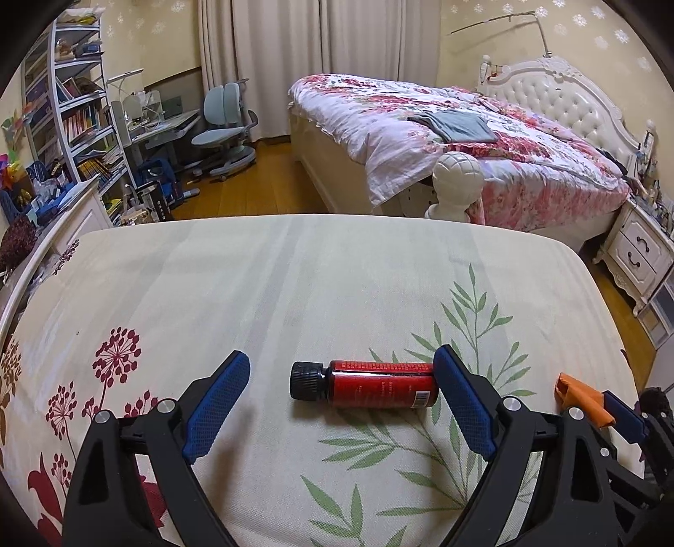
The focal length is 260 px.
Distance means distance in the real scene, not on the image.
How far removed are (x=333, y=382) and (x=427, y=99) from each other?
4.128 ft

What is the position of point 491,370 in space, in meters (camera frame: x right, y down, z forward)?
(0.093, 0.053, 0.131)

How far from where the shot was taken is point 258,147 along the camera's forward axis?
2.268m

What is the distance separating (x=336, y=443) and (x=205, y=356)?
94 mm

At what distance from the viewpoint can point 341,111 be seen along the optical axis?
0.714 m

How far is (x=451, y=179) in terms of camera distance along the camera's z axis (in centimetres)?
36.8

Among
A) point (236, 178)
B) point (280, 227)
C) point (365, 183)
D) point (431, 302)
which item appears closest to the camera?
point (431, 302)

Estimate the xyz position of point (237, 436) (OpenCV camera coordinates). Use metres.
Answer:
(-0.052, 0.080, 0.109)

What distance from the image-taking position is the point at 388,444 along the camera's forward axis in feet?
0.353

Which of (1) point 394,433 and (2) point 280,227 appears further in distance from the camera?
(2) point 280,227

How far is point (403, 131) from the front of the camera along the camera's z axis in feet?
1.505

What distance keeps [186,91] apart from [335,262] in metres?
2.742

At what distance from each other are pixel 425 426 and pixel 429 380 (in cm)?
2.8

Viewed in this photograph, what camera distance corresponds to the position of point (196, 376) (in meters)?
0.132

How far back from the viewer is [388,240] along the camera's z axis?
8.37 inches

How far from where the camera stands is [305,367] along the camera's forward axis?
0.391 ft

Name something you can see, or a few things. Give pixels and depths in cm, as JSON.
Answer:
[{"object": "bedspread", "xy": [294, 274], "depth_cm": 18.9}, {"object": "red bottle", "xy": [371, 383], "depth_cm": 11.1}]

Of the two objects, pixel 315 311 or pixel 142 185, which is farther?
pixel 142 185
